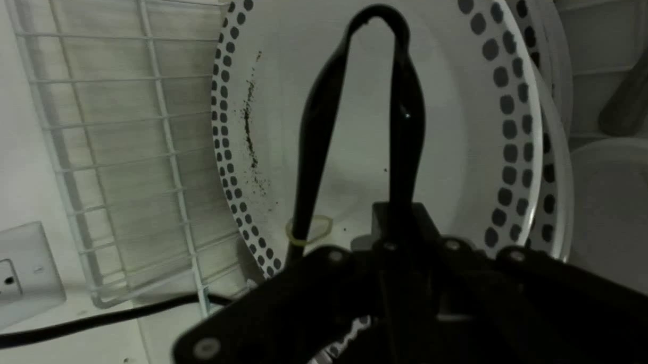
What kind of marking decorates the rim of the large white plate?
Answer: Dark dots
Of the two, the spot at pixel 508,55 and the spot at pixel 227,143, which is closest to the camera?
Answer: spot at pixel 508,55
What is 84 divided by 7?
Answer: 12
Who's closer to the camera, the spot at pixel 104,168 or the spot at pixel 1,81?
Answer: spot at pixel 1,81
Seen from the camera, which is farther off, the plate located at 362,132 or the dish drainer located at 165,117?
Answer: dish drainer
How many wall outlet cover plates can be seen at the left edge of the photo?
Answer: There is one outlet cover plate.
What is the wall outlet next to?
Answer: The wall outlet is next to the white wire rack.
